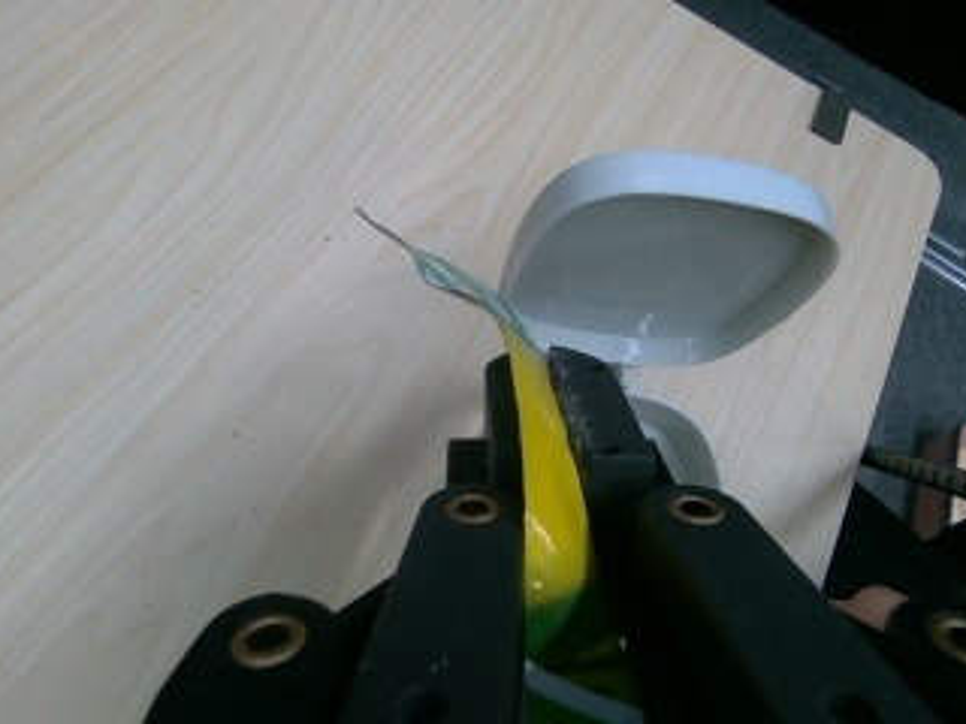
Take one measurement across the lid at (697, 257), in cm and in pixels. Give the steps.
True size: about 7.5 cm
Endpoints: (508, 257), (834, 257)
Size in pixels = 834 - 508 = 326 px
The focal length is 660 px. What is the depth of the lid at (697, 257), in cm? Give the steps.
Distance = focal length * true size / size in pixels = 660 * 7.5 / 326 = 15.2 cm
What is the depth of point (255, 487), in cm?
26.4
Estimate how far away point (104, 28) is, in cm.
33.1
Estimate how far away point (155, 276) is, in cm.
28.8
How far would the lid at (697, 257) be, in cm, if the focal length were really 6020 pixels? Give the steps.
Distance = focal length * true size / size in pixels = 6020 * 7.5 / 326 = 138.5 cm
